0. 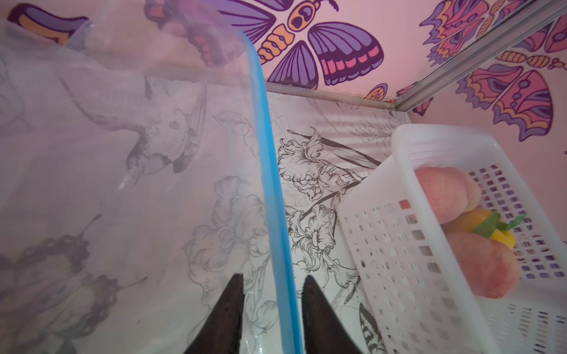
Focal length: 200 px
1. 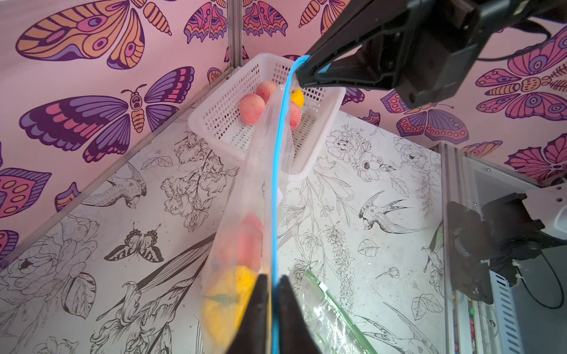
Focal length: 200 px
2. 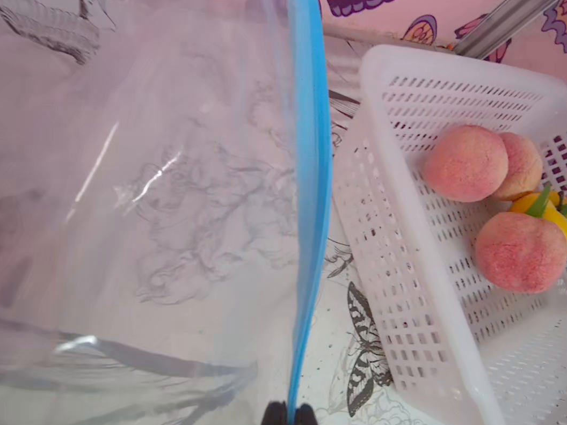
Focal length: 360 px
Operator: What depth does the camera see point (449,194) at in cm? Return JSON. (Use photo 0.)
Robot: {"estimate_cm": 24.1}
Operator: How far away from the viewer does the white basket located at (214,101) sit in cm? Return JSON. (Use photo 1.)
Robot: {"estimate_cm": 44.2}
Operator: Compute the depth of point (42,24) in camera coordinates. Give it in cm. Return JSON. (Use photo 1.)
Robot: {"estimate_cm": 27.8}
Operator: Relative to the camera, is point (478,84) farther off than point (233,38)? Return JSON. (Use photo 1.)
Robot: {"estimate": false}
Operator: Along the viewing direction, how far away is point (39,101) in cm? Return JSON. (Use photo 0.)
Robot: {"estimate_cm": 13.1}
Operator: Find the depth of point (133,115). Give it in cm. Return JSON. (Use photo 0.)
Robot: {"estimate_cm": 15.8}
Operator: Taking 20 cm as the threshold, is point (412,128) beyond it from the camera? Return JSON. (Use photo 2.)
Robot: {"estimate": true}
